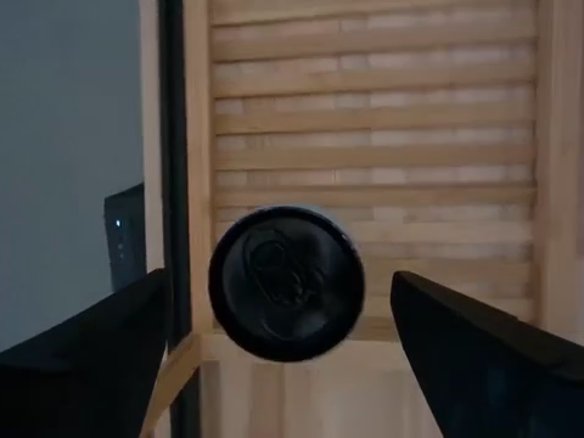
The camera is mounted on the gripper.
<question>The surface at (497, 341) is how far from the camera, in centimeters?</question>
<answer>Roughly 7.2 centimeters.</answer>
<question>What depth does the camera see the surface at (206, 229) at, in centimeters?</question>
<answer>About 28.3 centimeters from the camera.</answer>
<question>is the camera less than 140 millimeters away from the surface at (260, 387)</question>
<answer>No</answer>
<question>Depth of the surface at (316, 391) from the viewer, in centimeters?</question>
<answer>It's 29.9 centimeters away.</answer>
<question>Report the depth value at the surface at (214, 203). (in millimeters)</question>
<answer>293 millimeters.</answer>
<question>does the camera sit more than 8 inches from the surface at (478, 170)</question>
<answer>Yes</answer>
